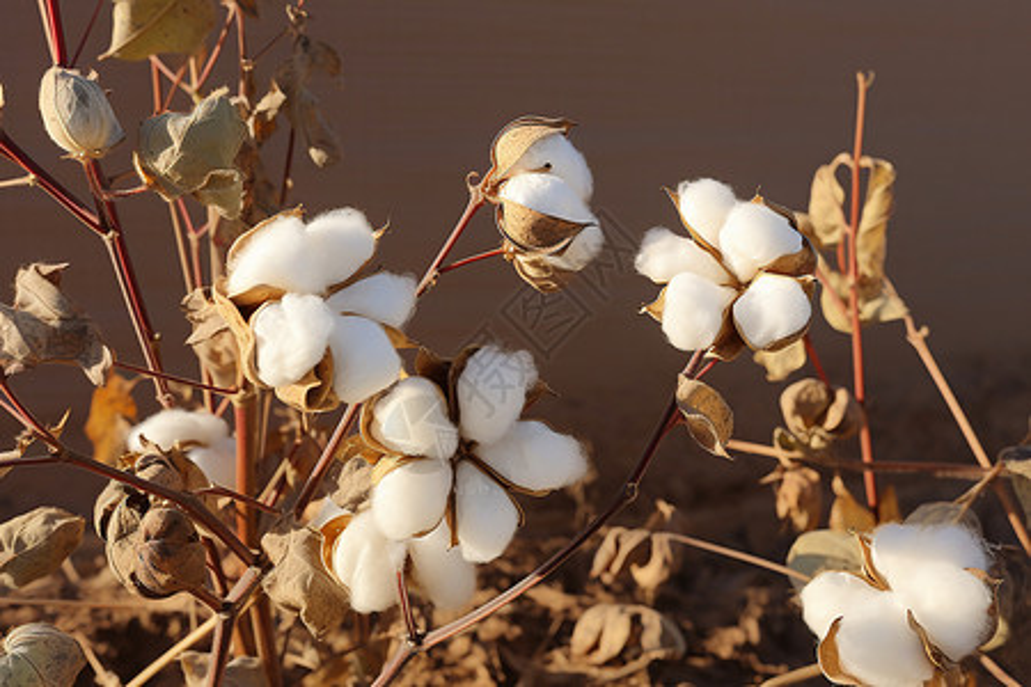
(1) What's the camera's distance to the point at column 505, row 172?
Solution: 68.2 cm.
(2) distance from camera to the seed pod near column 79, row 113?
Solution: 68.7 cm.
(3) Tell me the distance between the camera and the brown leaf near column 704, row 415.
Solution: 68.0 cm.
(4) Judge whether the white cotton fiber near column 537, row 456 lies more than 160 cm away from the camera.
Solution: No.
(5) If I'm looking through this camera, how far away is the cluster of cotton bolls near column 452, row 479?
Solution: 66.3 cm.
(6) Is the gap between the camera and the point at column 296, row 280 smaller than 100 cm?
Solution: Yes.
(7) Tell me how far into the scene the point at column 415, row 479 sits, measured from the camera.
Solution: 64.4 cm.
